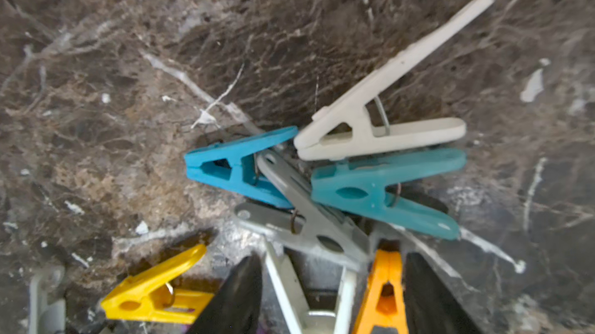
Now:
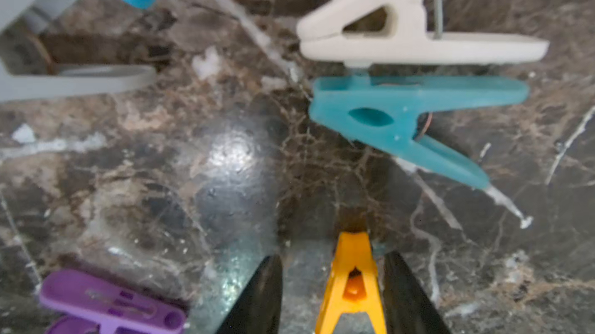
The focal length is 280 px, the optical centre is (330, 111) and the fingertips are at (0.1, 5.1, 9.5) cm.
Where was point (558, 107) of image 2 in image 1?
[509, 163]
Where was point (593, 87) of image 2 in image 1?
[534, 144]
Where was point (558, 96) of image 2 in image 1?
[505, 155]
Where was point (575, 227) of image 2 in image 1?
[572, 268]
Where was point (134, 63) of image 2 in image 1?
[204, 172]
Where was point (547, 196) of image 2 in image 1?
[531, 241]
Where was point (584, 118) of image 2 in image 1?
[536, 169]
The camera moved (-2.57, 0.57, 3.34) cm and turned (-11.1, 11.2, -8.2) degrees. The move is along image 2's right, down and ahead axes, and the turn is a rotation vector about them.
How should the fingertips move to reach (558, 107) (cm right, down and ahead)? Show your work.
Match in image 1: (509, 163)
Lens distortion: small
Corrected for the turn = (509, 163) rotated by (11.1, -11.2, 8.2) degrees = (432, 124)
Parallax in x = 432 - 558 = -126 px
Pixels from centre = 432 - 330 = 102 px
Depth = (focal length · move right - pixels from centre · move ahead) / parallax = (280 · (-2.57) - 102 · 3.34) / (-126) = (-719.6 - 340.68) / (-126) = -1060.28 / (-126) = 8.4 cm
Right of the camera = (x - centre x) · depth / focal length = (558 - 330) · 8.4 / 280 = 6.8 cm
Down from the camera = (y - centre y) · depth / focal length = (107 - 111) · 8.4 / 280 = -0.1 cm
From the fingertips = (right, down, depth) - fingertips = (6.8, -0.1, 8.4) - (0.1, 5.1, 9.5) = (6.7, -5.2, -1.1) cm
Would the fingertips close on that exact spot? no
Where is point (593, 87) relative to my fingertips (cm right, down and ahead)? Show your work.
Match in image 1: (534, 144)
Lens distortion: small
Corrected for the turn = (534, 144) rotated by (11.1, -11.2, 8.2) degrees = (456, 111)
Parallax in x = 456 - 593 = -137 px
Pixels from centre = 456 - 330 = 126 px
Depth = (focal length · move right - pixels from centre · move ahead) / parallax = (280 · (-2.57) - 126 · 3.34) / (-137) = (-719.6 - 420.84) / (-137) = -1140.44 / (-137) = 8.3 cm
Right of the camera = (x - centre x) · depth / focal length = (593 - 330) · 8.3 / 280 = 7.8 cm
Down from the camera = (y - centre y) · depth / focal length = (87 - 111) · 8.3 / 280 = -0.7 cm
From the fingertips = (right, down, depth) - fingertips = (7.8, -0.7, 8.3) - (0.1, 5.1, 9.5) = (7.7, -5.8, -1.2) cm
Would the fingertips close on that exact spot? no
